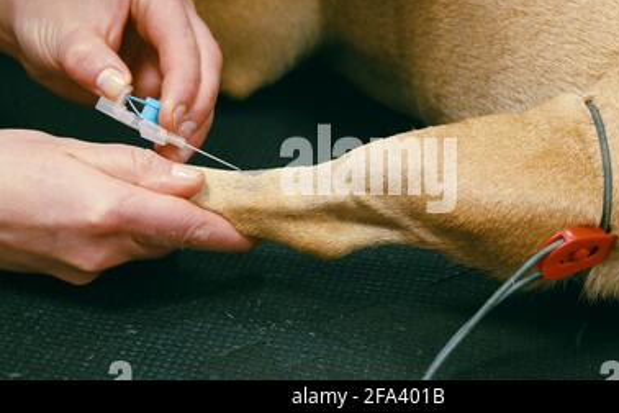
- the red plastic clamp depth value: 0.657 metres.
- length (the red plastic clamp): 0.036 metres.
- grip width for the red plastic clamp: 0.019 metres.
